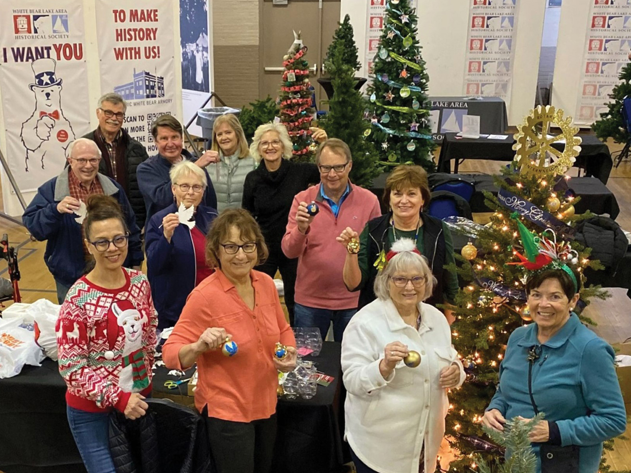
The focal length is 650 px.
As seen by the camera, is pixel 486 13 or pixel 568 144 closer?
pixel 568 144

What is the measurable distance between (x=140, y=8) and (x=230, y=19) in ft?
17.6

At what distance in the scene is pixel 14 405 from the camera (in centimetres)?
304

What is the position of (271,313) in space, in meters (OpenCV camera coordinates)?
(-0.17, 0.30, 2.54)

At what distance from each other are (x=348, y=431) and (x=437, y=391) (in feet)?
1.26

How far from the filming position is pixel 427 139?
7347 mm

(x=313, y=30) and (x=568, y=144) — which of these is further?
(x=313, y=30)

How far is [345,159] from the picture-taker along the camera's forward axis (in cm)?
329

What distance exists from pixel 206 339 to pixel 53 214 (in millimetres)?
1741

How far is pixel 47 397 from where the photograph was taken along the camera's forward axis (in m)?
3.00

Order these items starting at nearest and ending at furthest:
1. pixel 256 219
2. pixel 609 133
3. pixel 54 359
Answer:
pixel 54 359, pixel 256 219, pixel 609 133

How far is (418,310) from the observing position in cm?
248

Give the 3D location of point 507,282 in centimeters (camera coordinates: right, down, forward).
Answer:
(83, 20, 278)

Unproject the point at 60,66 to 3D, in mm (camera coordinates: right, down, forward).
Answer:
(-2713, -1810, 6908)

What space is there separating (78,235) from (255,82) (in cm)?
923

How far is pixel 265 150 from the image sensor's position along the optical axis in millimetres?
3745

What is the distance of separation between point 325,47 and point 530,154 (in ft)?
32.7

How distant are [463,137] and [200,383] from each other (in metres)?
6.55

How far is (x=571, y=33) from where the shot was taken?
38.0 feet

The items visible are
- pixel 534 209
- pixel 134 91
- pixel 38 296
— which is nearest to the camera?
pixel 534 209

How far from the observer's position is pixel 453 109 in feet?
30.6

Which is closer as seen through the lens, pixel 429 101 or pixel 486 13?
pixel 429 101

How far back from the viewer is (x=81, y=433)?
8.15ft
